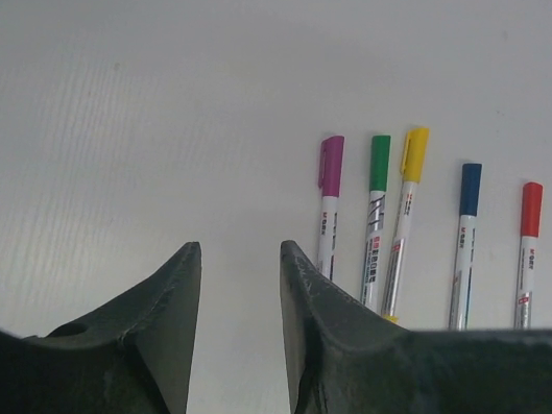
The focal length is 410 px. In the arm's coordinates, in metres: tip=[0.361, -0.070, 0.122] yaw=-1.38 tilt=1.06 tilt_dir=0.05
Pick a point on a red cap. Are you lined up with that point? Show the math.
Red cap: at (532, 191)
Where the gripper would land, going straight down: (206, 258)
Error right in the picture ≈ 0.249 m
Error up in the picture ≈ 0.052 m
Picture right, in the arm's axes = (cos(yaw), sin(yaw)) = (cos(-1.38), sin(-1.38)) = (0.190, -0.982)
Picture up, in the arm's axes = (-sin(yaw), cos(yaw)) = (0.982, 0.190)
Move = error right × picture right + error up × picture up = 0.249 × (0.190, -0.982) + 0.052 × (0.982, 0.190) = (0.098, -0.235) m
New position = tip + move = (0.361, -0.070) + (0.098, -0.235) = (0.459, -0.305) m
Distance to move = √(0.098² + (-0.235)²) = 0.255 m
Lined up (within 0.02 m)? 0.255 ≥ 0.02, so no
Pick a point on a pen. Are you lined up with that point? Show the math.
Pen: at (416, 137)
Where the gripper would land, going straight down: (206, 258)
Error right in the picture ≈ 0.146 m
Error up in the picture ≈ 0.086 m
Picture right, in the arm's axes = (cos(yaw), sin(yaw)) = (cos(-1.38), sin(-1.38)) = (0.190, -0.982)
Picture up, in the arm's axes = (-sin(yaw), cos(yaw)) = (0.982, 0.190)
Move = error right × picture right + error up × picture up = 0.146 × (0.190, -0.982) + 0.086 × (0.982, 0.190) = (0.112, -0.127) m
New position = tip + move = (0.361, -0.070) + (0.112, -0.127) = (0.473, -0.197) m
Distance to move = √(0.112² + (-0.127)²) = 0.169 m
Lined up (within 0.02 m)? 0.169 ≥ 0.02, so no
